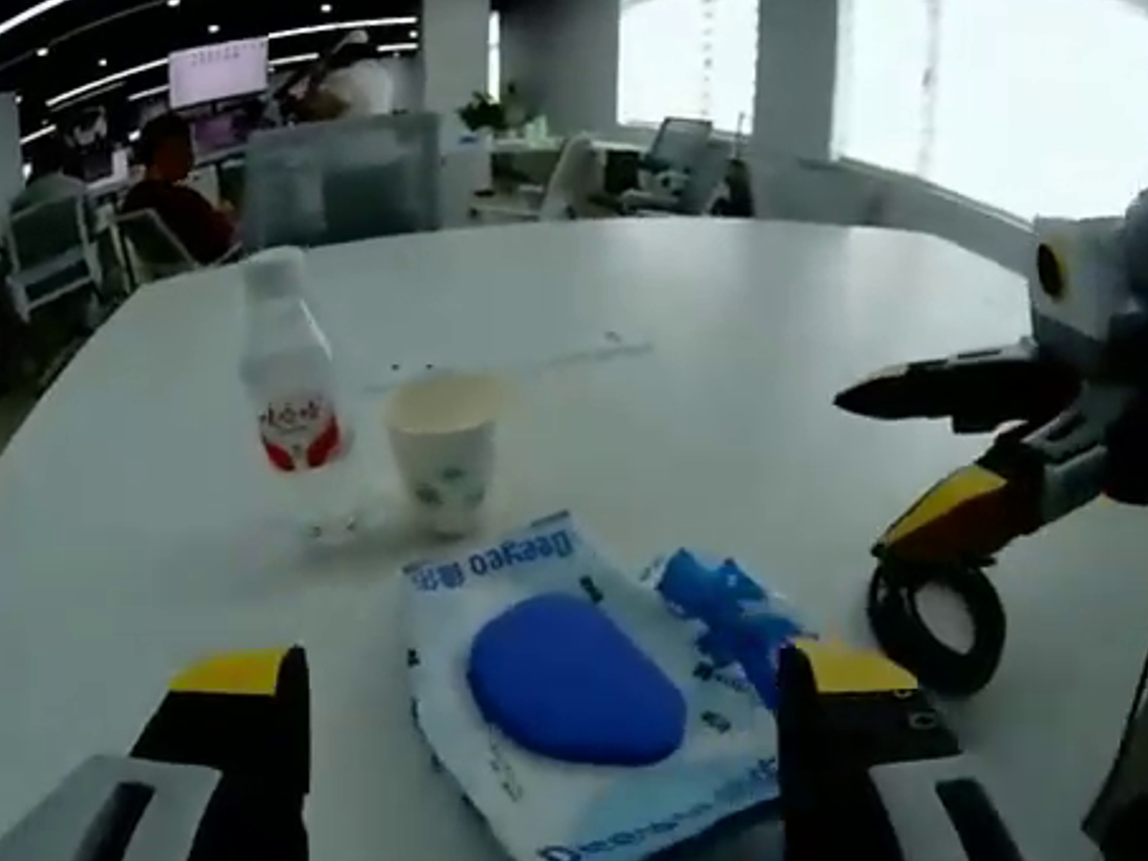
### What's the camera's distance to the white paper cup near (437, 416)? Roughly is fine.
The camera is 31 cm from the white paper cup near (437, 416).

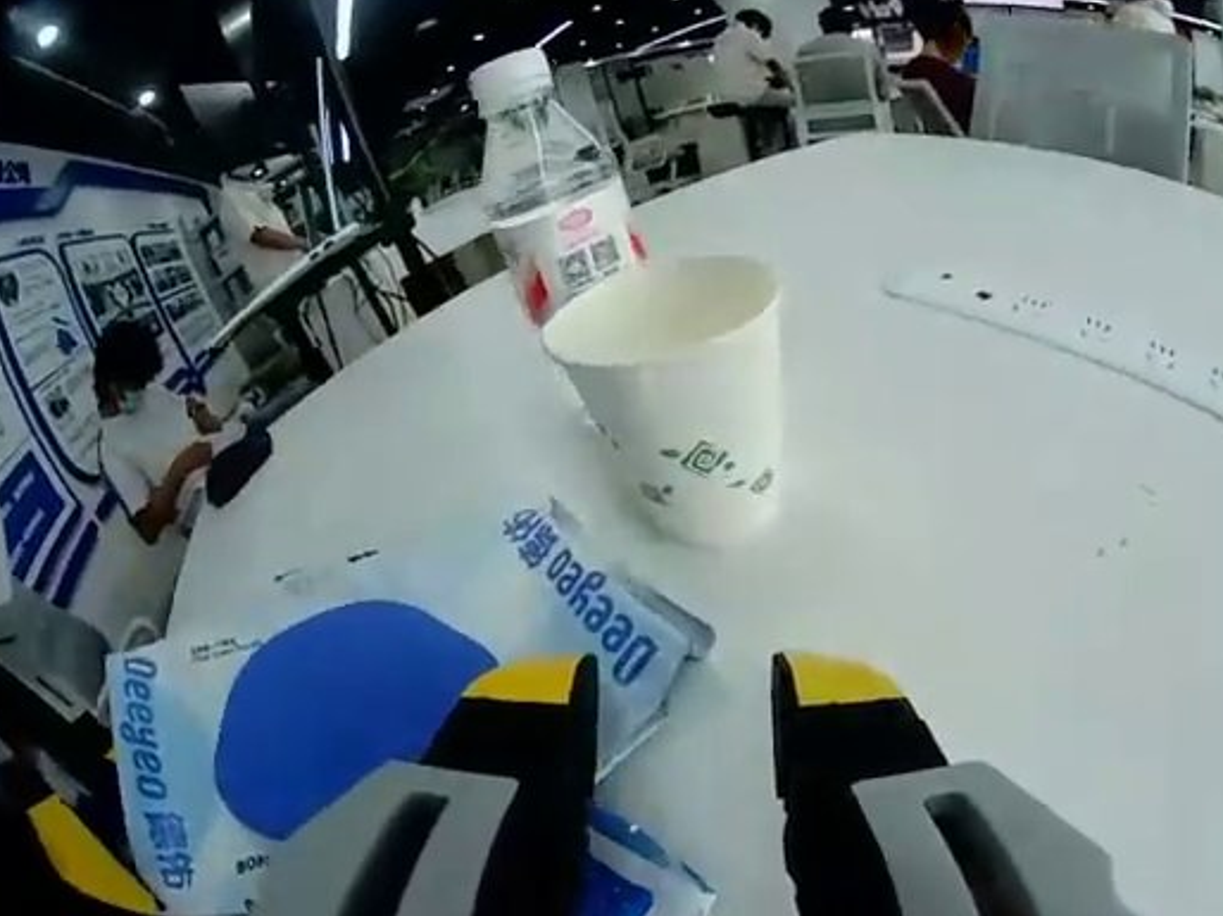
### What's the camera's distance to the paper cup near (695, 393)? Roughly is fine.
The camera is 13 cm from the paper cup near (695, 393).

